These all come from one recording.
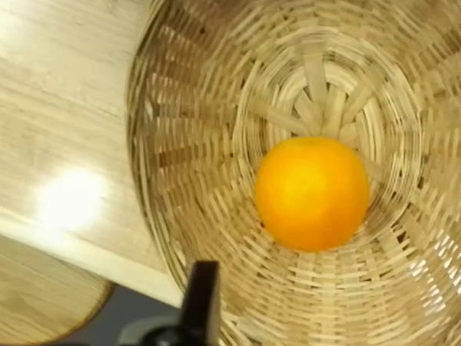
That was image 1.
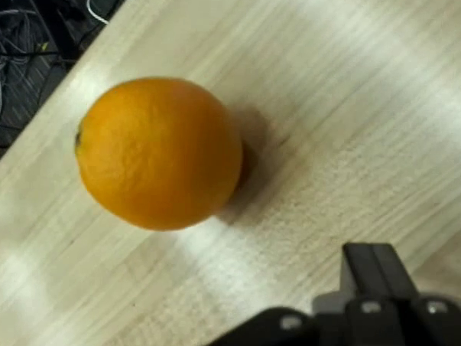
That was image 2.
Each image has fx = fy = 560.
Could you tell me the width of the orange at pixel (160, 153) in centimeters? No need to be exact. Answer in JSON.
{"result_cm": 6}

